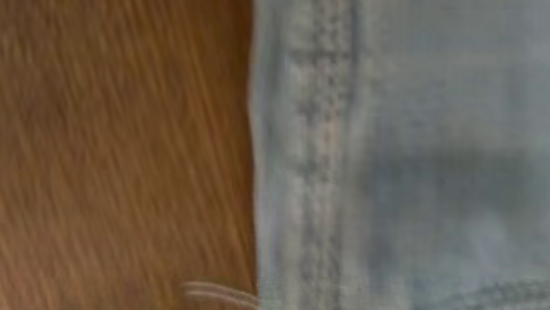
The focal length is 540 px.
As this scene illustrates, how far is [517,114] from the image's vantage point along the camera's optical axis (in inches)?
5.08

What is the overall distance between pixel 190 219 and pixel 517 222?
0.088m

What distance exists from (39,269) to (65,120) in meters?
0.037

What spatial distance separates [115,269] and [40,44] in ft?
0.196

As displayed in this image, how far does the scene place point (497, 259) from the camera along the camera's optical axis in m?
0.129

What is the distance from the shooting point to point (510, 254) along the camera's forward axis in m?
0.130

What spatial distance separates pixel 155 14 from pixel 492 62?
90mm

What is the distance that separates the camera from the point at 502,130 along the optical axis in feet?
0.420

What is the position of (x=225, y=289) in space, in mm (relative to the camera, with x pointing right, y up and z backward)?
(-14, -39, -162)

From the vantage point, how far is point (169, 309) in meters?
0.155

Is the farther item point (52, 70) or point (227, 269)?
point (227, 269)

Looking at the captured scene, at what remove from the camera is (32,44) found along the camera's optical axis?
13.9 cm

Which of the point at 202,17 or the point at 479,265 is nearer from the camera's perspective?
the point at 479,265

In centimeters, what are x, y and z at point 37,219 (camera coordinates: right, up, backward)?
(-5.7, -1.6, -14.0)

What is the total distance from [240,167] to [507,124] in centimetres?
7.7

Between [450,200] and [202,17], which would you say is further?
[202,17]

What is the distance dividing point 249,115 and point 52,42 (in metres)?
0.055

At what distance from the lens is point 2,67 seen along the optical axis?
5.38 inches

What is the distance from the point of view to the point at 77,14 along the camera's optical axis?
0.144 metres

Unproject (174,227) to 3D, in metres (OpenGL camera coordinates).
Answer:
(-0.027, -0.020, -0.155)

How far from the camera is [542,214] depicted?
5.18 inches
